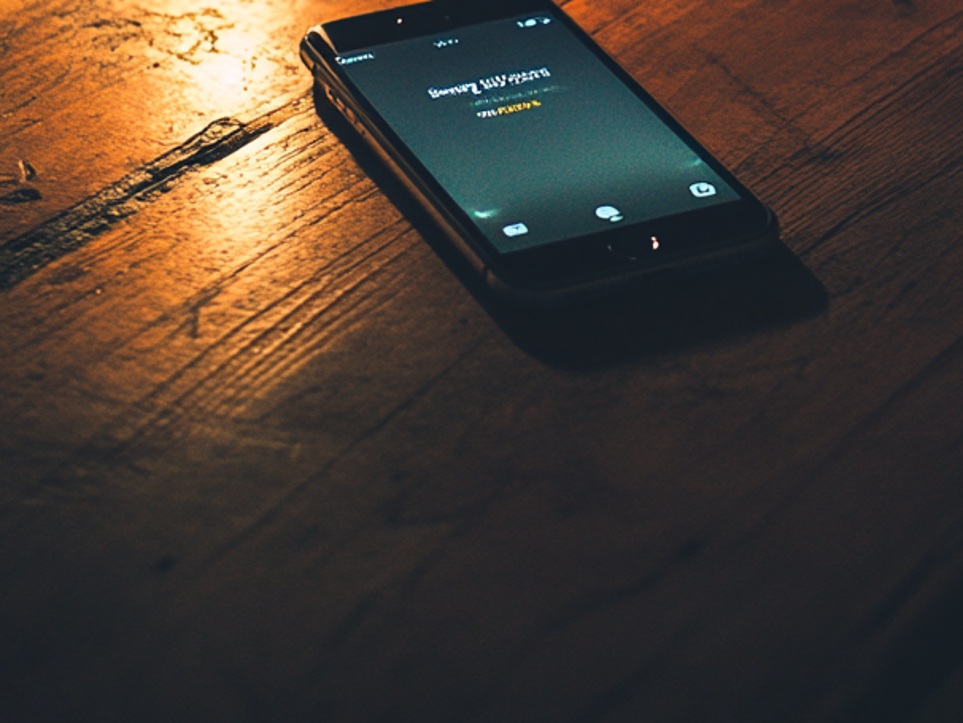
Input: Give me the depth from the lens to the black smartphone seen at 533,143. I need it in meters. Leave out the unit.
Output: 0.809
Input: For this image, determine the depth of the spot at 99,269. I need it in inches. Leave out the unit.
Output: 30.3
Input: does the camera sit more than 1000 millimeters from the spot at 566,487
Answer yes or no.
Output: no
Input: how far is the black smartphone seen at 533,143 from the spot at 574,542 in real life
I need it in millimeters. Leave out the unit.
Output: 150
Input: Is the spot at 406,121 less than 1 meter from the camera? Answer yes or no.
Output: yes
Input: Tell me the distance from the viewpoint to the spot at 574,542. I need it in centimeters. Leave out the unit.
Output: 69.2
